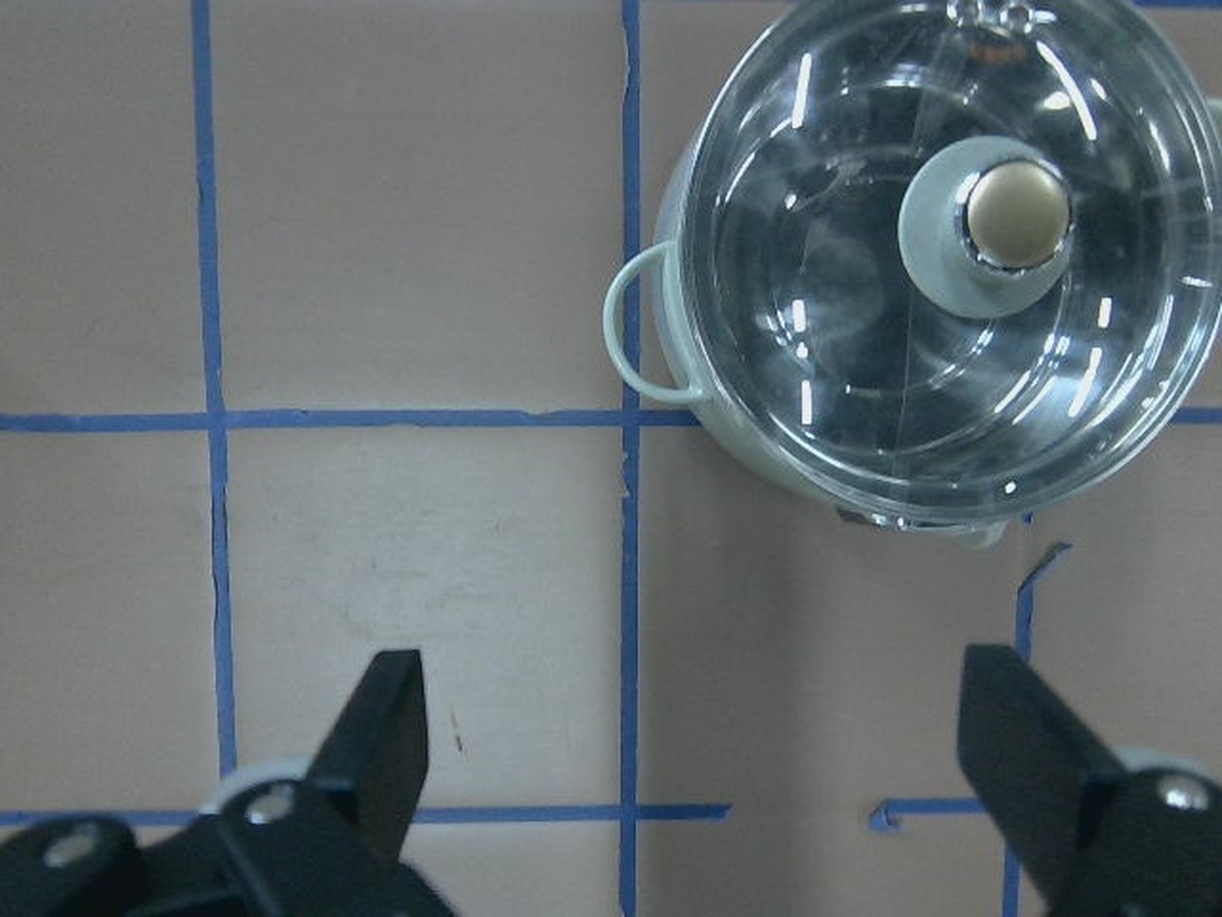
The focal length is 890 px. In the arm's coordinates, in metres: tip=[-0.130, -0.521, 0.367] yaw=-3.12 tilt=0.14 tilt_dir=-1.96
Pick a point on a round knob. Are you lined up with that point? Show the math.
Round knob: at (1016, 201)
Going straight down, the gripper lands at: (626, 473)
Offset right in the image: about 0.136 m
Offset up in the image: about 0.116 m
Image right, in the arm's axes = (cos(yaw), sin(yaw)) = (cos(-3.12), sin(-3.12)) = (-1.000, -0.022)
Image up, in the arm's axes = (-sin(yaw), cos(yaw)) = (0.022, -1.000)
Move = offset right * image right + offset up * image up = 0.136 * (-1.000, -0.022) + 0.116 * (0.022, -1.000) = (-0.133, -0.119) m
Goal = tip + move = (-0.130, -0.521) + (-0.133, -0.119) = (-0.263, -0.640) m
Length of the move = sqrt((-0.133)^2 + (-0.119)^2) = 0.178 m
Lined up (within 0.02 m)? 0.178 >= 0.02, so no
